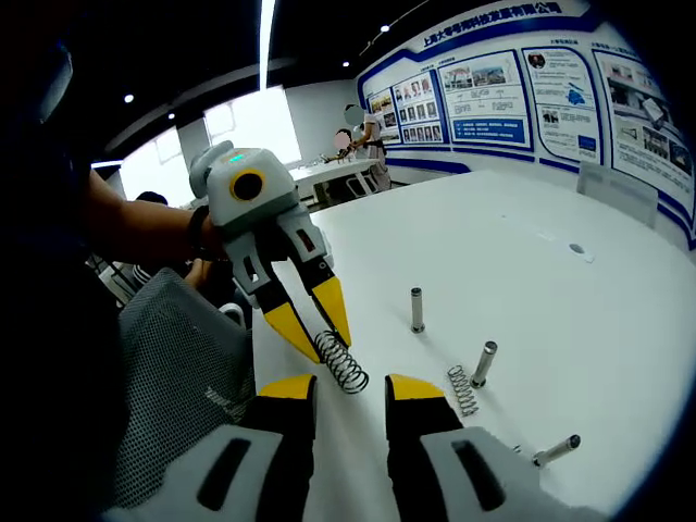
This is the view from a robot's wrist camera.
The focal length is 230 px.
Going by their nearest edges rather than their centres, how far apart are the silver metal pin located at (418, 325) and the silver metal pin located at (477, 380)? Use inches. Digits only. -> 3.4
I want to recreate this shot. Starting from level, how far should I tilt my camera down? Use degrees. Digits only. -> 29
